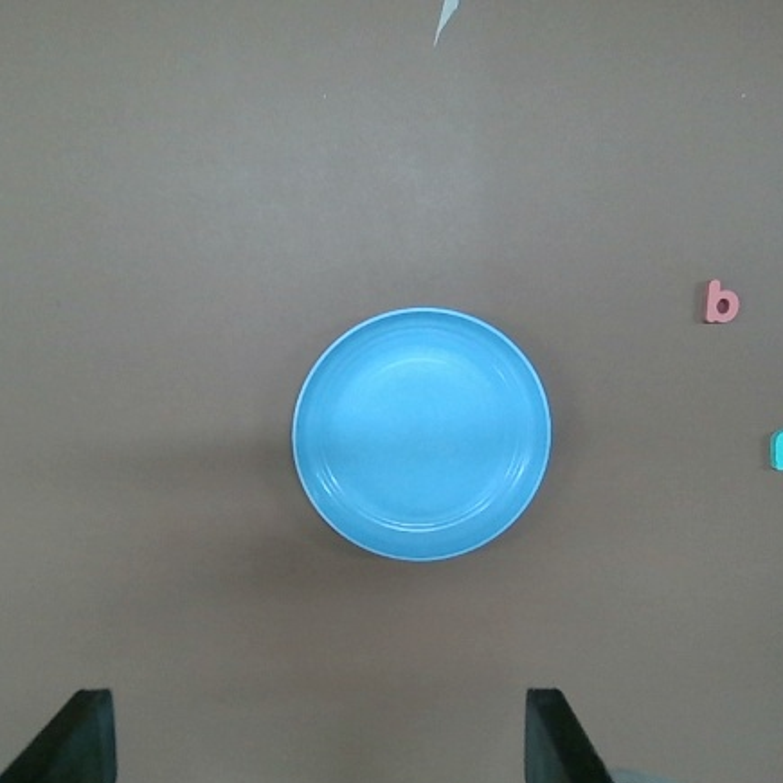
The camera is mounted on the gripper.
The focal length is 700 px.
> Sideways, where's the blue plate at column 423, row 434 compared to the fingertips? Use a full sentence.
The TCP must translate sideways to align with the blue plate at column 423, row 434, by 6 cm right.
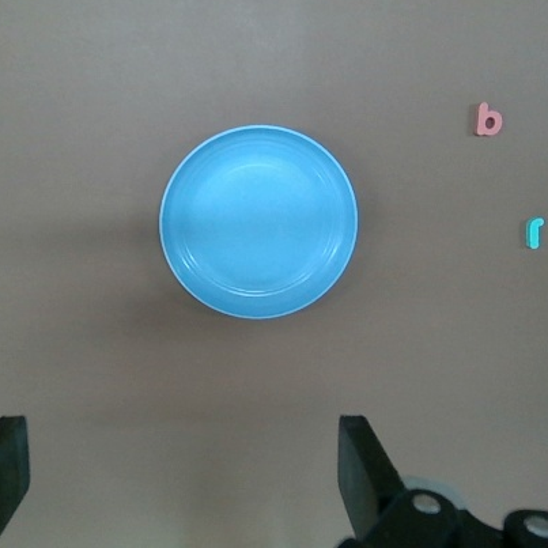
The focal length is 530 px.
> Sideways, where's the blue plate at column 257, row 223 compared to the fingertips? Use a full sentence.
The TCP must translate sideways to align with the blue plate at column 257, row 223, by 5 cm right.
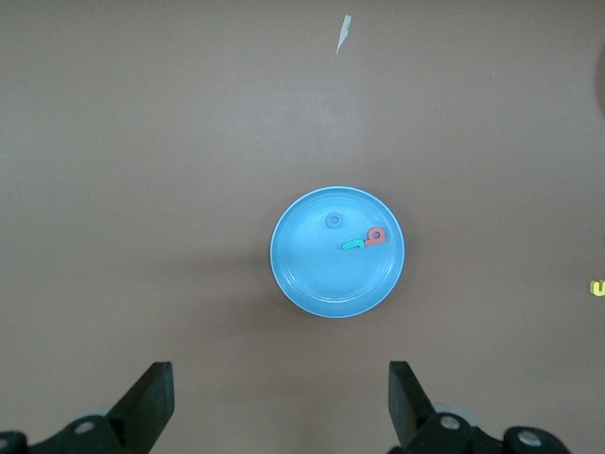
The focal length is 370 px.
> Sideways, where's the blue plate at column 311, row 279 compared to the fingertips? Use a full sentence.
The TCP must translate sideways to align with the blue plate at column 311, row 279, by 2 cm right.
